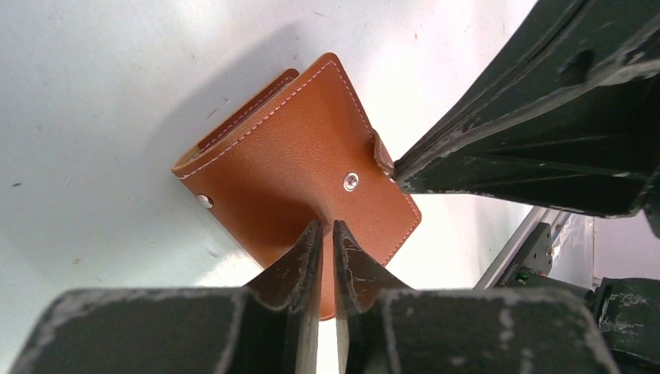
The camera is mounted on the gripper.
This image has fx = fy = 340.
Is the point at (23, 165) nearer the camera than the snap stud at pixel (351, 181), or is it the reverse?
Answer: the point at (23, 165)
Looking at this photo, would you say the point at (112, 111) is nearer to the camera than the point at (426, 301)?
Answer: no
20 cm — is the point at (272, 184) closer than that to the camera?
Answer: yes
What's the distance to the point at (515, 279) from the camera position? Use cm. Round it.
Answer: 34 cm
Could you tell me how far apart the snap stud at pixel (351, 181) and the point at (515, 279) really are? Use cm. Round it.
Answer: 27 cm
